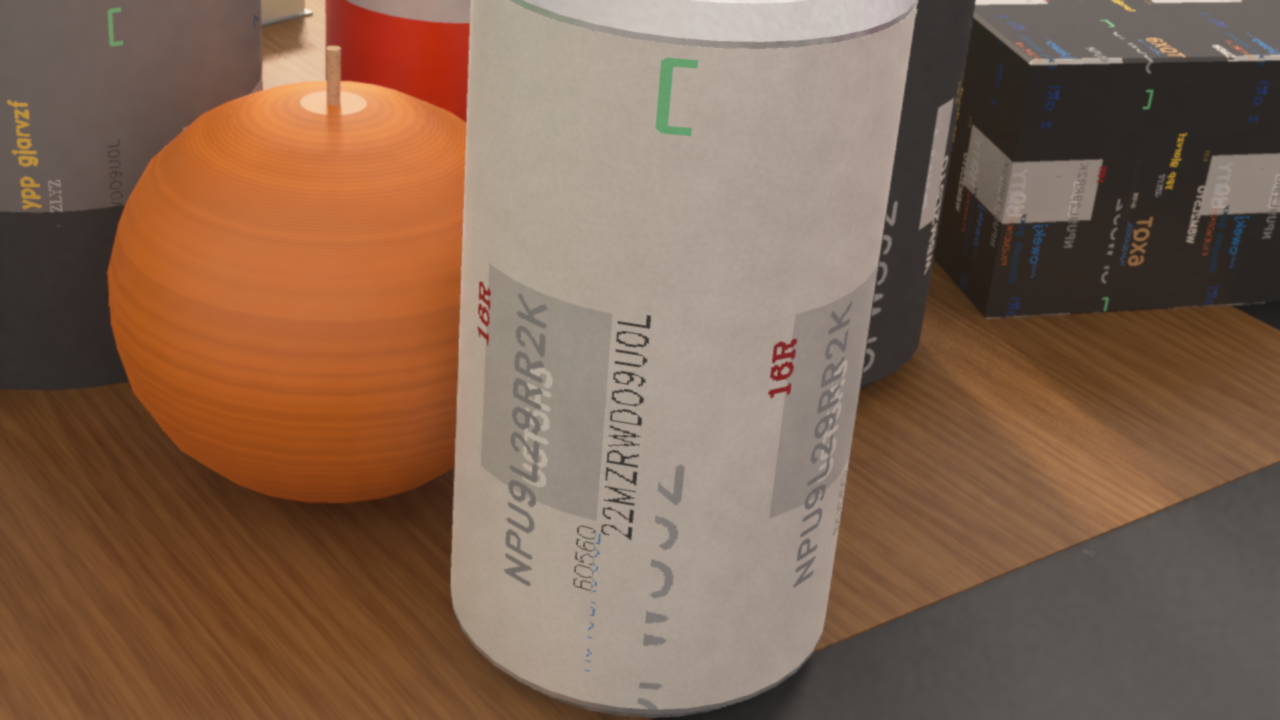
[INFO] lens-to-pixel column 491, row 238 distance: 287 mm
[INFO] depth to pixel column 1145, row 463: 401 mm
[INFO] camera range to pixel column 847, row 579: 356 mm
[INFO] pixel column 169, row 108 depth (from camera): 378 mm
[INFO] pixel column 169, row 108 → pixel column 1145, row 463 length: 212 mm
[INFO] depth of pixel column 476, row 531: 313 mm
